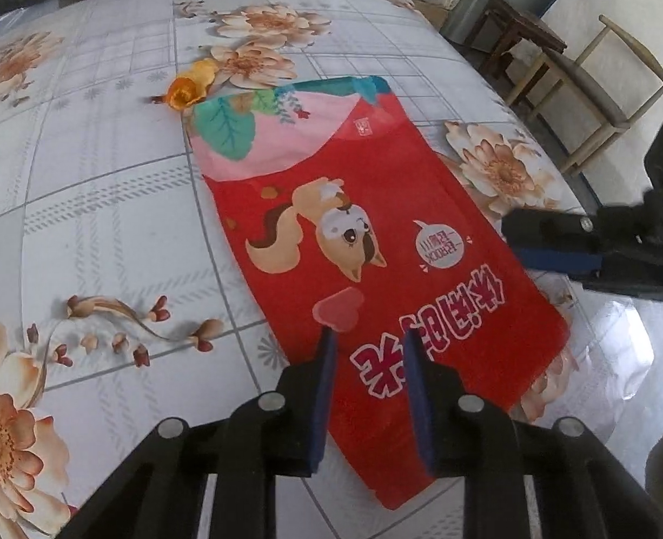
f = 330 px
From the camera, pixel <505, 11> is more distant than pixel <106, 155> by 78.1 centimetres.
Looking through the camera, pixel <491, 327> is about 14.7 centimetres away.
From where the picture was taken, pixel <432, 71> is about 26.0 centimetres away.
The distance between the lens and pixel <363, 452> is 11.3 centimetres.
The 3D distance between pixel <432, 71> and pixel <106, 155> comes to 27.3 centimetres.
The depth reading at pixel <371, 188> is 16.9 centimetres.
